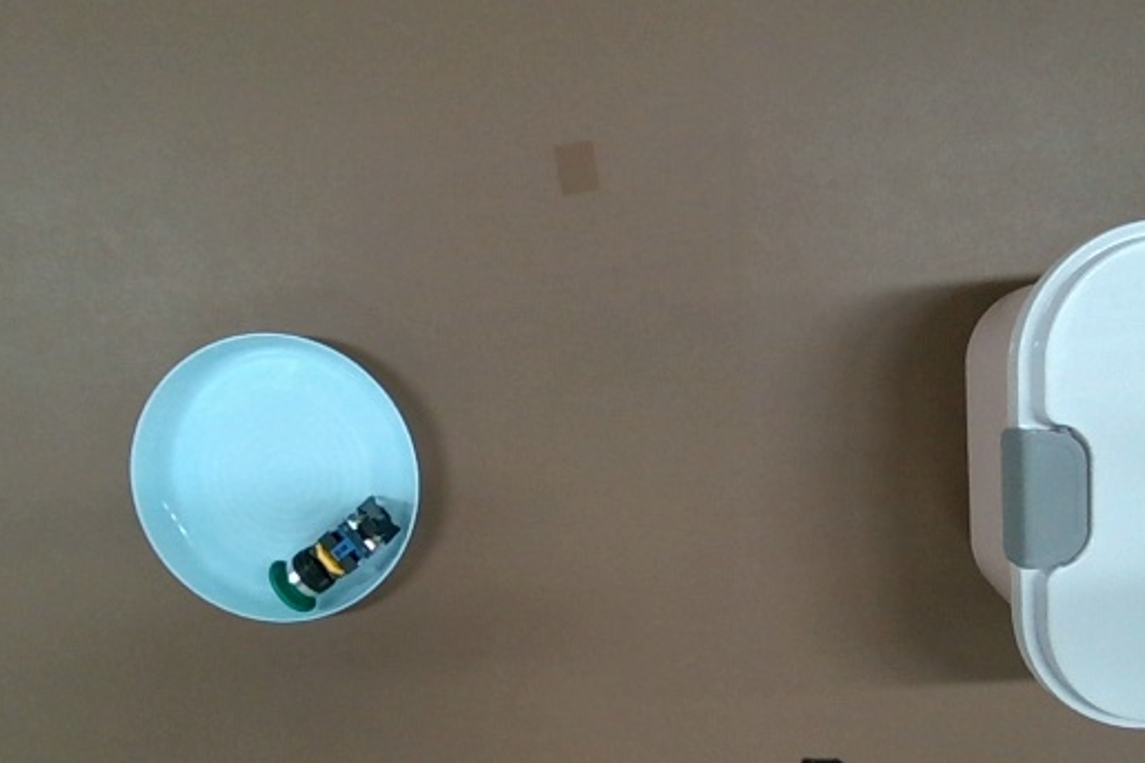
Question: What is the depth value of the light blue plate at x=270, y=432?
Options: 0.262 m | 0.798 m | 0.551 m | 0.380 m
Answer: 0.551 m

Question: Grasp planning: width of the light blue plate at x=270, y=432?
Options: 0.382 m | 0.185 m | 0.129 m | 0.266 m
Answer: 0.185 m

